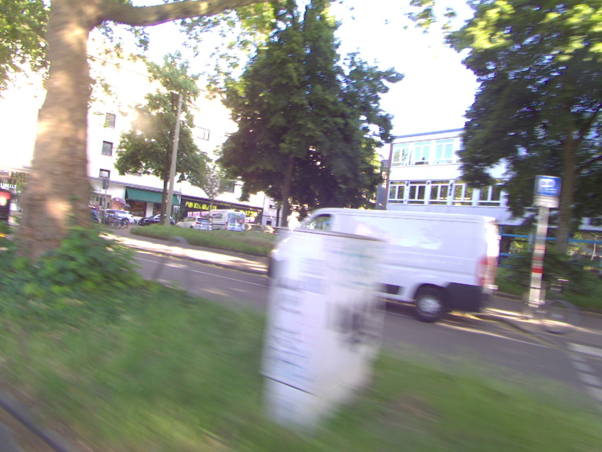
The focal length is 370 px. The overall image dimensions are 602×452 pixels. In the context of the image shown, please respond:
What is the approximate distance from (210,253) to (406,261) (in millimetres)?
10747

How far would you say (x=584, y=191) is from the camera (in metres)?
14.3

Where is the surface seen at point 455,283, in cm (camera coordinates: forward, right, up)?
(715, 299, -107)

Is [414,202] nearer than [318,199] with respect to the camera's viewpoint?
No

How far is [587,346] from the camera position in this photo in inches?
266

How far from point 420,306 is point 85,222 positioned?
20.3ft

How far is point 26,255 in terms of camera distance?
5053 mm

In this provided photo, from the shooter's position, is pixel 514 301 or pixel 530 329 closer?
pixel 530 329

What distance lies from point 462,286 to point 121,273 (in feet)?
19.5

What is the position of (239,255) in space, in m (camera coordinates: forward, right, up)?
(16.70, -2.77, -1.28)

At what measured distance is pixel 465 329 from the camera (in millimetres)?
7176

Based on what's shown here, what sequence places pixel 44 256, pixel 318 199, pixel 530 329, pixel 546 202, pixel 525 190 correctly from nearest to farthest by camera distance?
pixel 44 256 < pixel 530 329 < pixel 546 202 < pixel 525 190 < pixel 318 199

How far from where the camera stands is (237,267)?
1295 cm

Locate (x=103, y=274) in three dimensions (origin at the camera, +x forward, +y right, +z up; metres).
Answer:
(5.06, -2.69, -0.64)

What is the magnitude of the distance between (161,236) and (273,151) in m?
8.22

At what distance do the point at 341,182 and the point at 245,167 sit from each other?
4736 millimetres

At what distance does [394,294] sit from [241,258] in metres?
8.94

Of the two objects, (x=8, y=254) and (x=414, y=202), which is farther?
(x=414, y=202)

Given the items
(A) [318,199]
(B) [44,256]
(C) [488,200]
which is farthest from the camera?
(C) [488,200]

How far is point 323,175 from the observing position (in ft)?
61.7

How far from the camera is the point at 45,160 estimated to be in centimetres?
517

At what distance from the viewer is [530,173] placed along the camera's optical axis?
49.5 feet

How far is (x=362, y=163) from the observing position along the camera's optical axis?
53.1 ft
